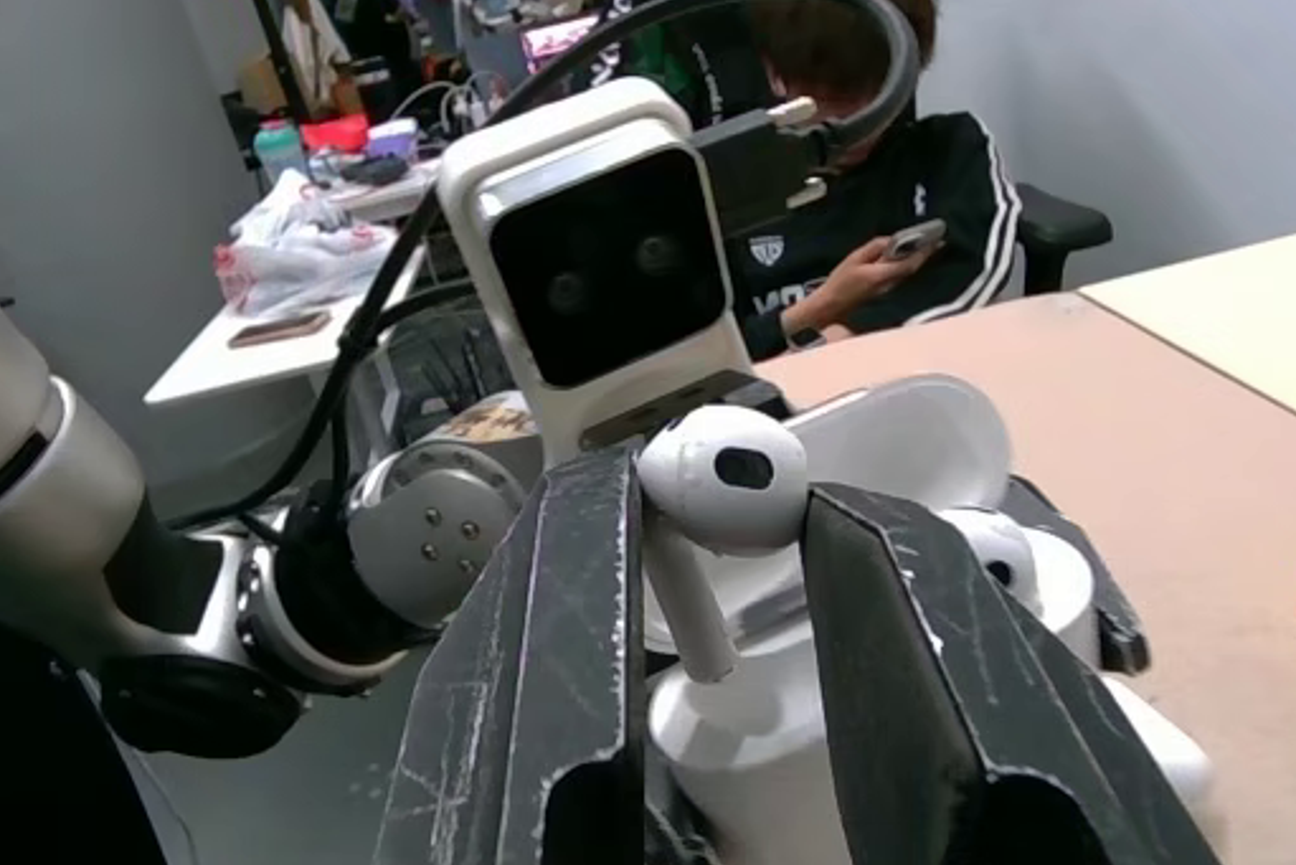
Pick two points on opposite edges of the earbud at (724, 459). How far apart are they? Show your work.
Physical size ≈ 1.5 cm
Opposite edges: (724, 407), (724, 554)
Apparent size = 554 - 407 = 147 px
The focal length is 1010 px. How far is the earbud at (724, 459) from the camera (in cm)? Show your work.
Distance from the camera = focal length * physical size / apparent size = 1010 * 1.5 / 147 = 10.3 cm
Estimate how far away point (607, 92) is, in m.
0.181
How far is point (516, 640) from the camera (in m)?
0.067
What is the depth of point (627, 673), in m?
0.064
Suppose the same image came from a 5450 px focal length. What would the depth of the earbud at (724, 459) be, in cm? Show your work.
Distance from the camera = focal length * physical size / apparent size = 5450 * 1.5 / 147 = 55.6 cm
